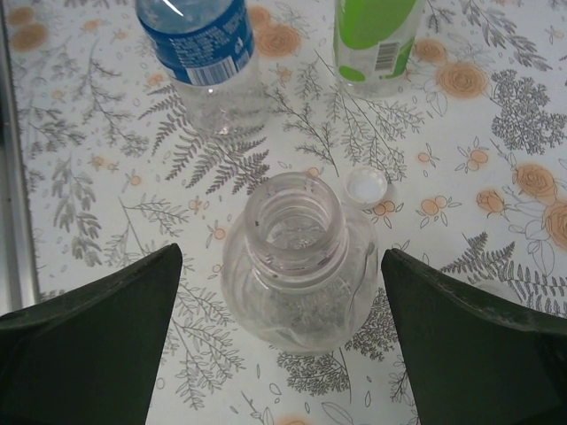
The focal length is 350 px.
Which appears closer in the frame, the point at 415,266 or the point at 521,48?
the point at 415,266

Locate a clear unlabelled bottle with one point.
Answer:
[297,266]

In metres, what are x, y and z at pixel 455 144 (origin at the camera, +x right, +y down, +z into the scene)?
(0.136, -0.053, 0.276)

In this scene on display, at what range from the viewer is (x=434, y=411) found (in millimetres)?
98

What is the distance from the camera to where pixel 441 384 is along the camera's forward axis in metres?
0.09

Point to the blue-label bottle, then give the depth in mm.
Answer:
[199,44], 198 mm

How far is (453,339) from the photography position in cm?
8.8

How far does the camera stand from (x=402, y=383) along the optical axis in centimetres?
21.3

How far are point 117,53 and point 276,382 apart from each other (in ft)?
1.11

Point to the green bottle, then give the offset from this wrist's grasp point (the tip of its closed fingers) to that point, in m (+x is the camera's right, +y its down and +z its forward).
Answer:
(376,35), offset (0.065, -0.139, 0.088)

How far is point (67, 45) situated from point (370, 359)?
412mm

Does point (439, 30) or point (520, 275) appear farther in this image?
point (439, 30)

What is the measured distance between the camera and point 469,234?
24.7 centimetres

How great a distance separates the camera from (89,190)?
287mm

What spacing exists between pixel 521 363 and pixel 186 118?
0.30 m

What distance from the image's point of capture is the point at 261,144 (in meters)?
0.29

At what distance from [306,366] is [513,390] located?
6.79 inches

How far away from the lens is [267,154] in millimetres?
287

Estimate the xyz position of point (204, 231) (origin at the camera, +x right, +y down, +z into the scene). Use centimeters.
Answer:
(-6.1, 1.5, 26.4)

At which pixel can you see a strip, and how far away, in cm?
[13, 221], 28.3 cm

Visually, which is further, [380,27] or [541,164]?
[541,164]

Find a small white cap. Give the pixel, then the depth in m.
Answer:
(367, 187), 0.266 m
